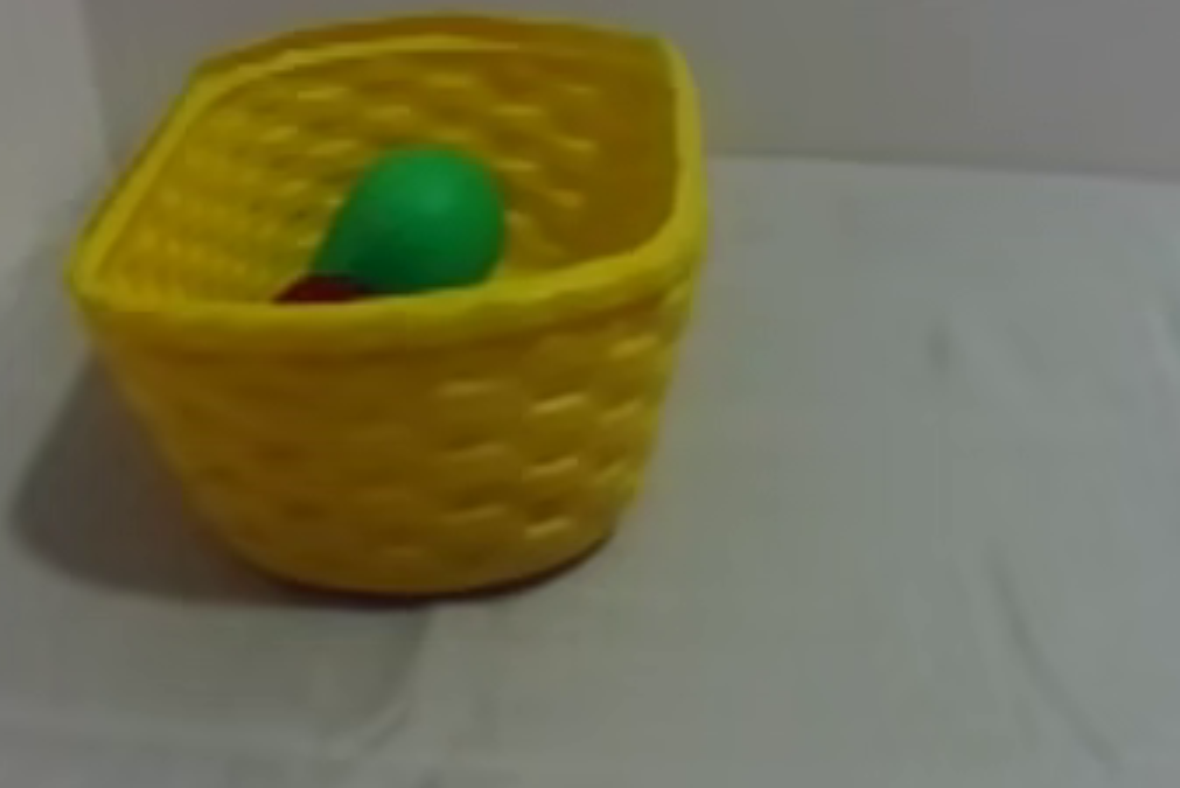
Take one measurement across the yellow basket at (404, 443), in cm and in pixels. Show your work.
Physical size ≈ 16.5 cm
Edges: (82, 306), (688, 306)
Apparent size = 688 − 82 = 606 px
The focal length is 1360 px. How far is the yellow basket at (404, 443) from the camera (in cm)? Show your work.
Distance = focal length × physical size ÷ apparent size = 1360 × 16.5 ÷ 606 = 37.0 cm
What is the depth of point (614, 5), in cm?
61.0
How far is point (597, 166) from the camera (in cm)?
49.6
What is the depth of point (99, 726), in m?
0.363
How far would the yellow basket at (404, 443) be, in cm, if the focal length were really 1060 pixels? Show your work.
Distance = focal length × physical size ÷ apparent size = 1060 × 16.5 ÷ 606 = 28.9 cm
